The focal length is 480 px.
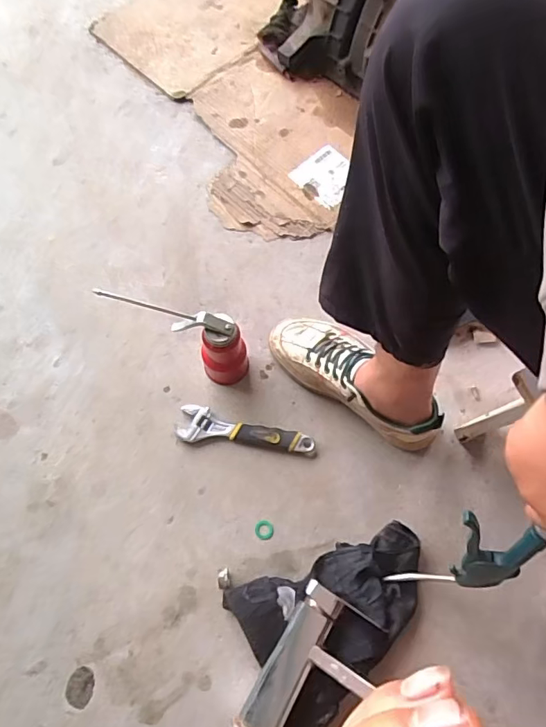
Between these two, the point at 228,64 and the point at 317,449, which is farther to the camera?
the point at 228,64

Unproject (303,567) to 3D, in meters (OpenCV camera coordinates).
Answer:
(0.040, 0.262, 0.620)

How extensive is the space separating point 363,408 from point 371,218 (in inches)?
11.21

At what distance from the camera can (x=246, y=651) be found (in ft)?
1.915

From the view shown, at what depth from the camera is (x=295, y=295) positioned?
75.3cm

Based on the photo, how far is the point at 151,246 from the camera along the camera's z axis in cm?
78.9

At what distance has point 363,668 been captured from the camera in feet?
1.845

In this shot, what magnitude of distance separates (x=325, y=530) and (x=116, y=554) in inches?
10.77

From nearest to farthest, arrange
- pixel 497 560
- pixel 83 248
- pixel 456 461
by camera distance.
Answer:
pixel 497 560
pixel 456 461
pixel 83 248

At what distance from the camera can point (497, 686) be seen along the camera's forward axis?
1.899ft

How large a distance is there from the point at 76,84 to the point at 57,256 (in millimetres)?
370

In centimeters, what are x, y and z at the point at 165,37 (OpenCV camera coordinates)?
(-20.9, -63.2, 93.4)

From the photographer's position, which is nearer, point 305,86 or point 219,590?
point 219,590

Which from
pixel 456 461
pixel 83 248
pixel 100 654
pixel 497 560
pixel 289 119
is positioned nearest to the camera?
pixel 497 560

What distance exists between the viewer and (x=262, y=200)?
0.810 m

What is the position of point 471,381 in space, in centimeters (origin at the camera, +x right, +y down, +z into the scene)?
(29.2, 2.7, 70.9)

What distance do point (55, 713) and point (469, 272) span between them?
2.173ft

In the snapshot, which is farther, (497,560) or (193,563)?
(193,563)

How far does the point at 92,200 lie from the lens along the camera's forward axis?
2.634ft

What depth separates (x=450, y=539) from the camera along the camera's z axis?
0.636m

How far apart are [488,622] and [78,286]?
0.743 metres

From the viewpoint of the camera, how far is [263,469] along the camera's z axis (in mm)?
663

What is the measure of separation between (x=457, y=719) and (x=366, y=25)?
0.959m
